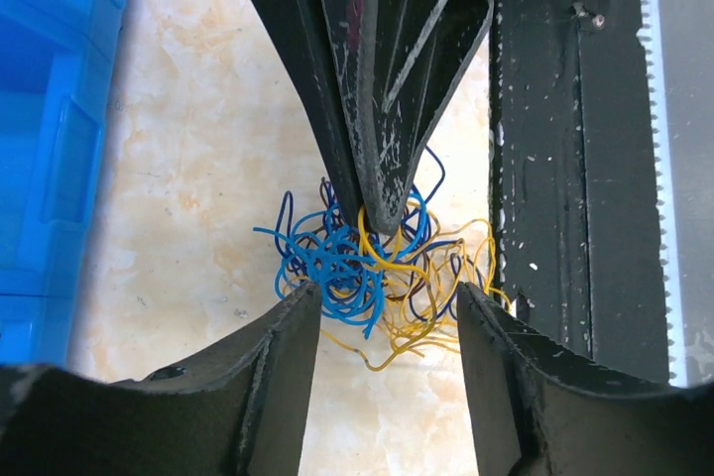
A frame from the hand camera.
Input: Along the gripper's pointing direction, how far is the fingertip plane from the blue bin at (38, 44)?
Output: 16 centimeters
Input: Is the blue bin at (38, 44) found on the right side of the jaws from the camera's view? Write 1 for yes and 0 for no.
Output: 0
